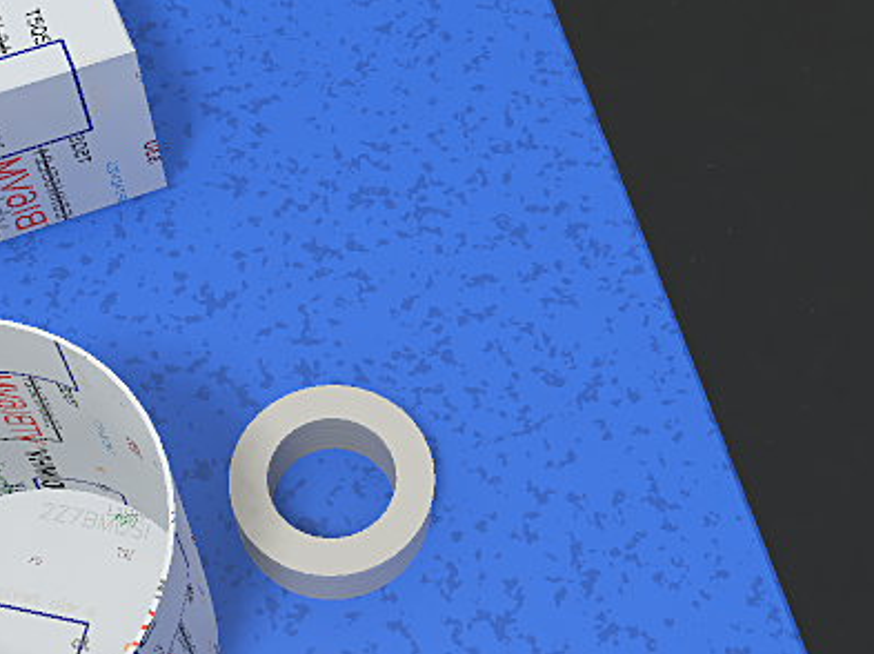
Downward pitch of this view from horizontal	61 deg
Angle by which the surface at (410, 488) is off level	0 deg
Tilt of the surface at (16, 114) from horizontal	90 deg
